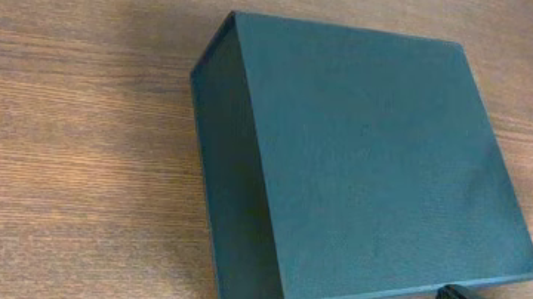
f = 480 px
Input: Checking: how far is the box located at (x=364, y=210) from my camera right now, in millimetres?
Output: approx. 281 mm
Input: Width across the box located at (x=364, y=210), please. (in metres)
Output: approx. 0.215 m
